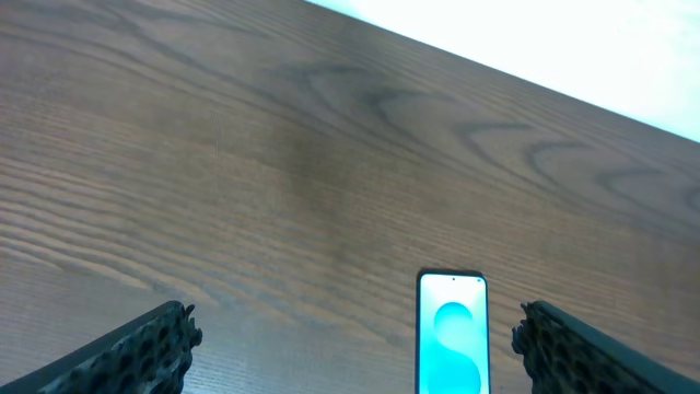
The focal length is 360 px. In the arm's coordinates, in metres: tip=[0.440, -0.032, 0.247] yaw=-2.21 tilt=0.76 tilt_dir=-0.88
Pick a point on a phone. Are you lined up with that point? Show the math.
Phone: pixel (453, 360)
Going straight down, the gripper lands at: (287, 305)
Offset right in the image ≈ 0.162 m
Offset up in the image ≈ -0.050 m
Image right, in the arm's axes = (cos(yaw), sin(yaw)) = (cos(-2.21), sin(-2.21)) = (-0.597, -0.803)
Image up, in the arm's axes = (-sin(yaw), cos(yaw)) = (0.803, -0.597)
Move = offset right * image right + offset up * image up = 0.162 * (-0.597, -0.803) + (-0.050) * (0.803, -0.597) = (-0.137, -0.100) m
Goal = tip + move = (0.440, -0.032) + (-0.137, -0.100) = (0.303, -0.132) m
Distance to move = sqrt((-0.137)^2 + (-0.100)^2) = 0.170 m
Lined up (within 0.02 m)? 0.170 >= 0.02, so no
